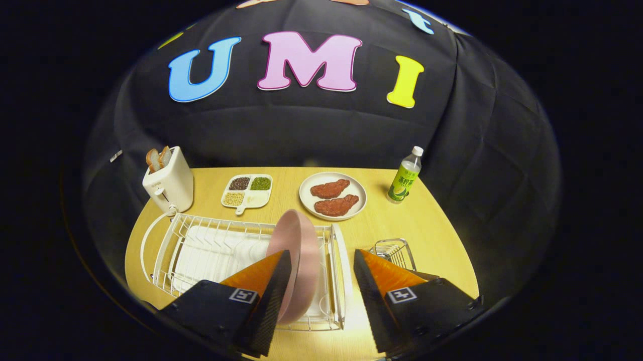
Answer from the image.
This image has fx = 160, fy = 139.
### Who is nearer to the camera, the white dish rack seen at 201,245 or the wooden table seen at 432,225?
The white dish rack.

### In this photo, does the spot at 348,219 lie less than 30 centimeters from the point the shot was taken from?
No.

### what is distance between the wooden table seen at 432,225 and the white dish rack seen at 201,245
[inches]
26 inches.

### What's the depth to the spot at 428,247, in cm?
36 centimeters.

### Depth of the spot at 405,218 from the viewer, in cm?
45 centimeters.

